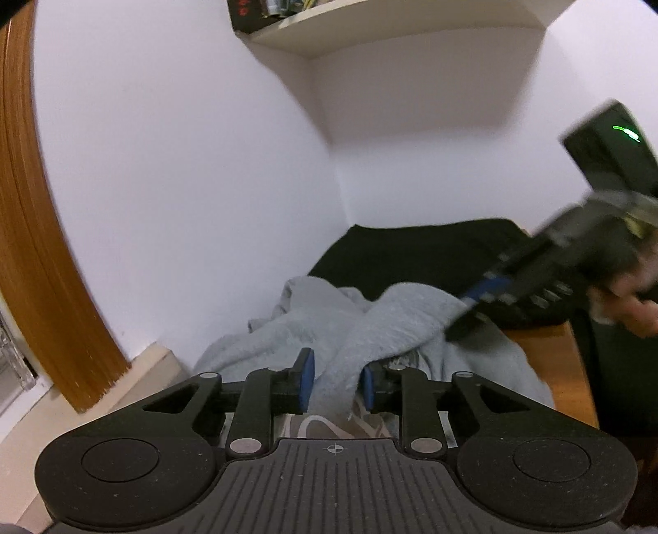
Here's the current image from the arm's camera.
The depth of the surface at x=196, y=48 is 29.1 cm.
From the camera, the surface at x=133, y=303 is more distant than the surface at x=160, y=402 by 18.7 cm.
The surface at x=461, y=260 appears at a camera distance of 46.7 cm.
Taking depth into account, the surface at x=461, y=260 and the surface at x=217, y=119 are 41.9 cm apart.
